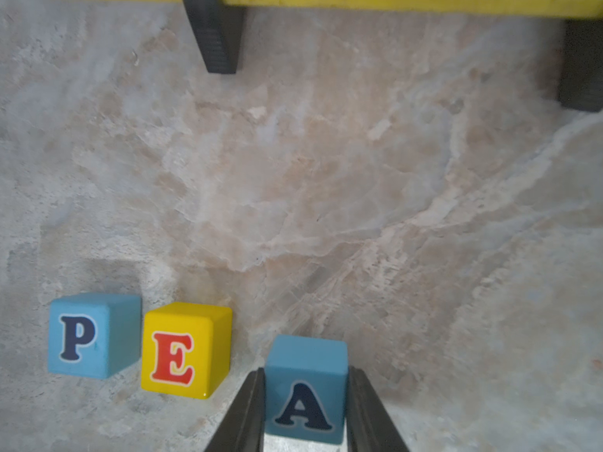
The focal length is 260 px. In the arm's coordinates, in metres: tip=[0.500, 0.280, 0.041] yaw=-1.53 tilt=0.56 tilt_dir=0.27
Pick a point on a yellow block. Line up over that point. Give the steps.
Yellow block: at (554, 3)
Where the gripper would land: (307, 380)
Error right in the picture ≈ 0.080 m
Error up in the picture ≈ 0.118 m
Picture right, in the arm's axes = (cos(yaw), sin(yaw)) = (cos(-1.53), sin(-1.53)) = (0.041, -0.999)
Picture up, in the arm's axes = (-sin(yaw), cos(yaw)) = (0.999, 0.041)
Move = error right · picture right + error up · picture up = 0.080 · (0.041, -0.999) + 0.118 · (0.999, 0.041) = (0.121, -0.075) m
New position = tip + move = (0.500, 0.280) + (0.121, -0.075) = (0.621, 0.205) m
Length of the move = √(0.121² + (-0.075)²) = 0.142 m
Already lined up (within 0.02 m)? 0.142 ≥ 0.02, so no
